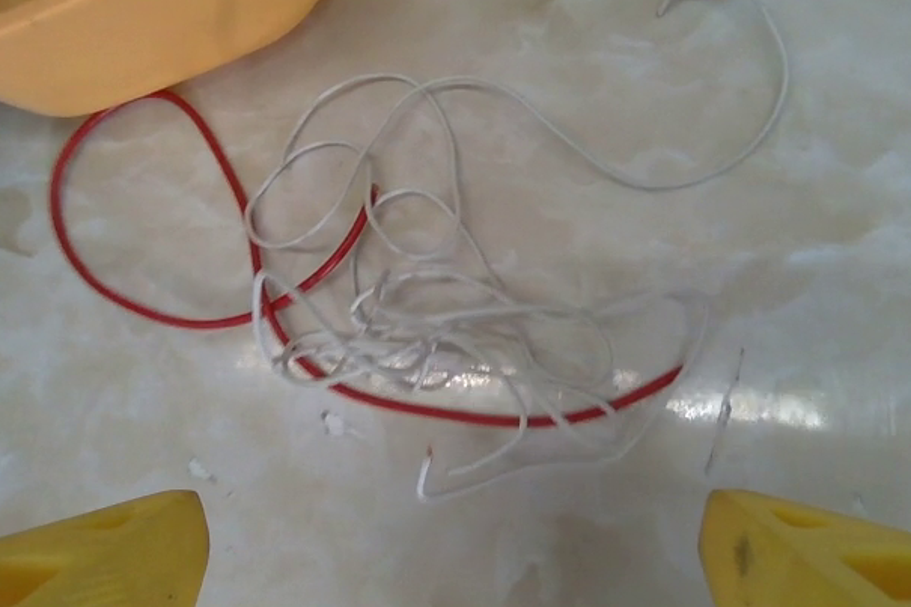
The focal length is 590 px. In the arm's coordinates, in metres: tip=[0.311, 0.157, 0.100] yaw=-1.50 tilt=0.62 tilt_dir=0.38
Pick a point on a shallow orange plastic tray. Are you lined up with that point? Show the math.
Shallow orange plastic tray: pixel (149, 5)
Going straight down, the gripper lands at: (513, 451)
Error right in the image ≈ -0.088 m
Error up in the image ≈ 0.121 m
Image right, in the arm's axes = (cos(yaw), sin(yaw)) = (cos(-1.50), sin(-1.50)) = (0.071, -0.997)
Image up, in the arm's axes = (-sin(yaw), cos(yaw)) = (0.997, 0.071)
Move = error right × image right + error up × image up = -0.088 × (0.071, -0.997) + 0.121 × (0.997, 0.071) = (0.114, 0.096) m
Goal = tip + move = (0.311, 0.157) + (0.114, 0.096) = (0.425, 0.253) m
Length of the move = √(0.114² + 0.096²) = 0.149 m
Lined up (within 0.02 m)? 0.149 ≥ 0.02, so no
